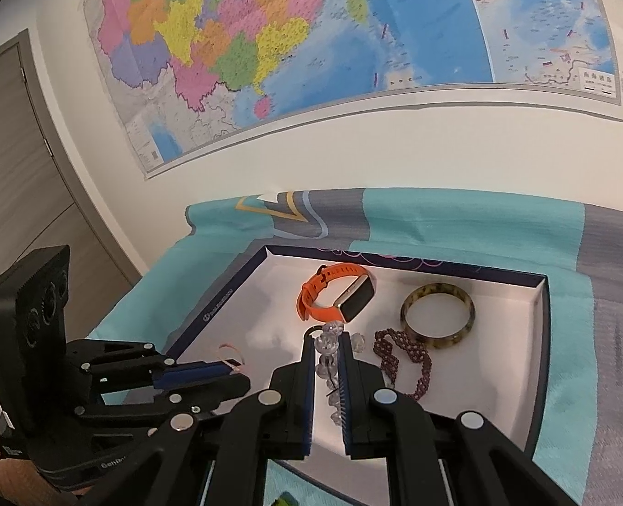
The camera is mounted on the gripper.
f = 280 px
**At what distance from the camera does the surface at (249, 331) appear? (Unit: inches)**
10.6 in.

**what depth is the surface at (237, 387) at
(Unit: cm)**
I'd say 15.4 cm.

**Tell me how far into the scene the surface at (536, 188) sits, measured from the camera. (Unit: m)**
That's 0.209 m.

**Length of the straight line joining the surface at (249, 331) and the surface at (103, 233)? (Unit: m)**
About 1.327 m apart.

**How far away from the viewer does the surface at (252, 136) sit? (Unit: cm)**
The camera is 38.1 cm from the surface at (252, 136).

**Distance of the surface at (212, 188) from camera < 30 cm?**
No

